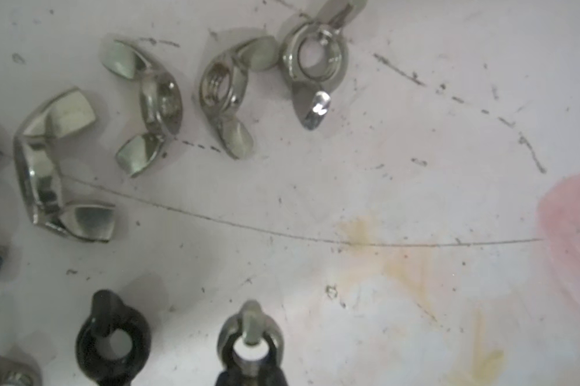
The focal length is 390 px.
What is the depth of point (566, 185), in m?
0.147
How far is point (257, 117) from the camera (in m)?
0.118
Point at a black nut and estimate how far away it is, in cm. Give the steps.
Position in the image: (111, 357)
Opposite edges: (75, 357), (134, 378)
Apparent size = √((134 − 75)² + (378 − 357)²) = 63 px
Real size ≈ 1.7 cm
Depth = focal length × real size / apparent size = 390 × 1.7 / 63 = 10.5 cm
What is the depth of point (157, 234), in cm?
11.6
